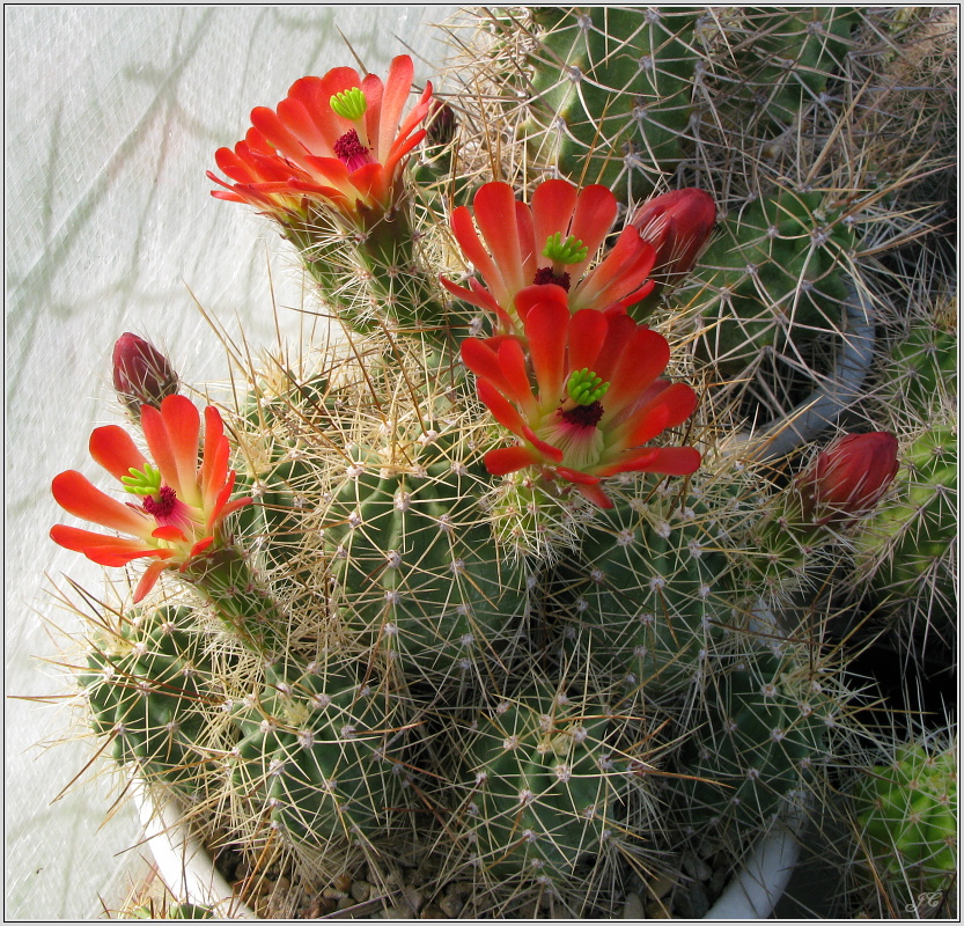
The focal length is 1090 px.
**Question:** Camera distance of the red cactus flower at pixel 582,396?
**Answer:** about 218 mm

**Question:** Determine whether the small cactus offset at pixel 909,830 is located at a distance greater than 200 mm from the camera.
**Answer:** yes

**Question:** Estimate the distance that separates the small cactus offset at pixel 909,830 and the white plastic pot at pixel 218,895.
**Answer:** about 177 mm

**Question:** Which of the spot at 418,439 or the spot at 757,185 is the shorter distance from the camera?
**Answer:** the spot at 418,439

